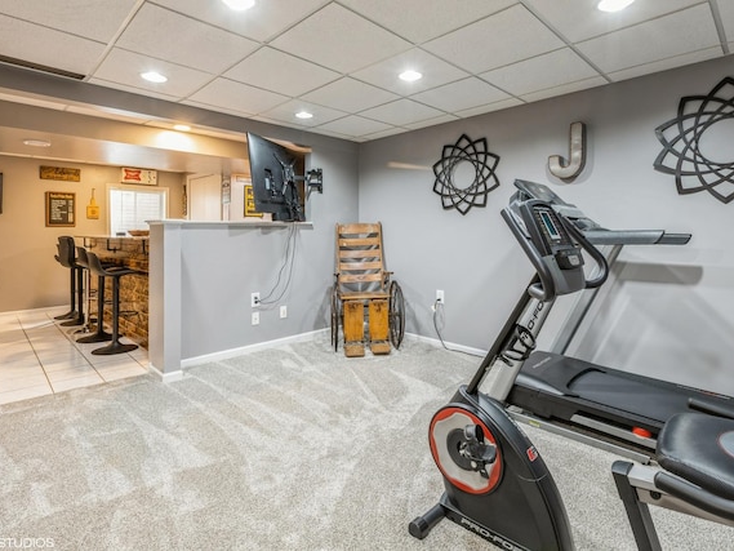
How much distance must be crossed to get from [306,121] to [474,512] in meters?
3.54

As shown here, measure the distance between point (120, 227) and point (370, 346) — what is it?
469cm

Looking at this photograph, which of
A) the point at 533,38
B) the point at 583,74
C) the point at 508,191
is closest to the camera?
the point at 533,38

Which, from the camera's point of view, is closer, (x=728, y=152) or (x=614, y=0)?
(x=614, y=0)

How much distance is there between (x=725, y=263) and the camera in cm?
264

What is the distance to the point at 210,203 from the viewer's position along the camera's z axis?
6652mm

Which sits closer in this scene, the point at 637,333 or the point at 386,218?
the point at 637,333

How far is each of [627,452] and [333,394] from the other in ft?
5.97

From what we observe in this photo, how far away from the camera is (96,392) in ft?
9.95

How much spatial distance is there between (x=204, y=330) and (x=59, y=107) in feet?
6.88

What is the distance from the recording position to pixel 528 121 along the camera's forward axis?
11.6 feet

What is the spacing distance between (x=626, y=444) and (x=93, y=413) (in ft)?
10.3

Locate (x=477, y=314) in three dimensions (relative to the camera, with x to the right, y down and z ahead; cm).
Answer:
(104, 36, 398)

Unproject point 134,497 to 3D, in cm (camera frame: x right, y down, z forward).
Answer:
(-104, 99, 188)

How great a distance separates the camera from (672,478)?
112 cm

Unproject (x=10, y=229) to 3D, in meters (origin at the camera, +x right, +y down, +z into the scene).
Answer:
(-4.70, -0.61, 5.53)

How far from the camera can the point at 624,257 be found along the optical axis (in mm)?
3036

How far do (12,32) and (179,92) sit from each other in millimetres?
1085

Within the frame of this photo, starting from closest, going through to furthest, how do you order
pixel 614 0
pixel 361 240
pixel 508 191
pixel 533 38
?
pixel 614 0 < pixel 533 38 < pixel 508 191 < pixel 361 240

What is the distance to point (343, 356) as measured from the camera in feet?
13.0

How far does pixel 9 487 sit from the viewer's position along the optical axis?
192 cm

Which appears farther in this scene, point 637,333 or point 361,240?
point 361,240

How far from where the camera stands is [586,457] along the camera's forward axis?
7.41 feet
